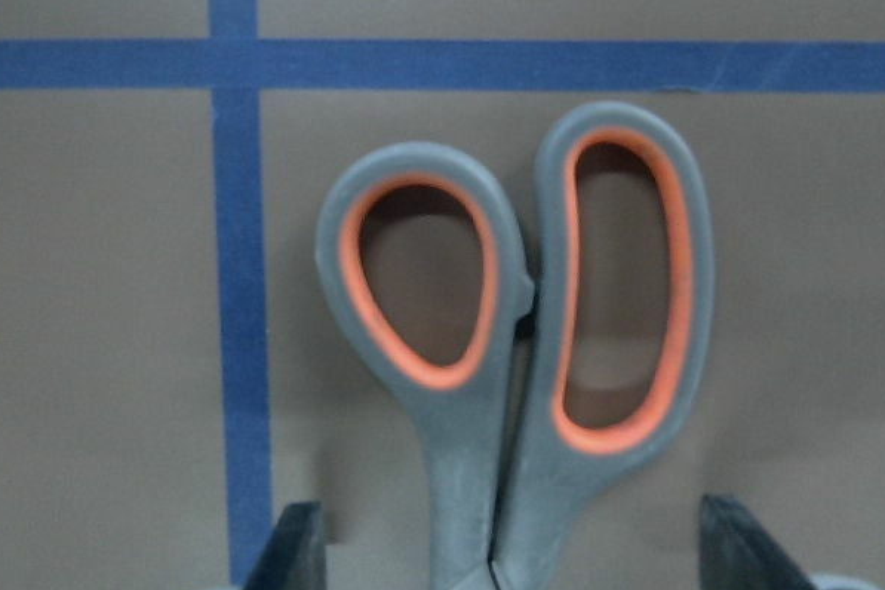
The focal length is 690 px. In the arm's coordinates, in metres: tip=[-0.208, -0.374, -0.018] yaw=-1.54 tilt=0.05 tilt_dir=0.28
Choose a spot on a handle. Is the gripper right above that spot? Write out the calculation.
Handle: pixel (564, 458)
Spot straight below the gripper: (507, 523)
Gap right in the picture ≈ 0.011 m
Gap up in the picture ≈ 0.022 m
Picture right, in the arm's axes = (cos(yaw), sin(yaw)) = (cos(-1.54), sin(-1.54)) = (0.031, -1.000)
Picture up, in the arm's axes = (-sin(yaw), cos(yaw)) = (1.000, 0.031)
Move = gap right × picture right + gap up × picture up = 0.011 × (0.031, -1.000) + 0.022 × (1.000, 0.031) = (0.022, -0.010) m
Target = tip + move = (-0.208, -0.374) + (0.022, -0.010) = (-0.186, -0.384) m
Distance to move = √(0.022² + (-0.010)²) = 0.024 m
Lined up (within 0.02 m)? 0.024 ≥ 0.02, so no
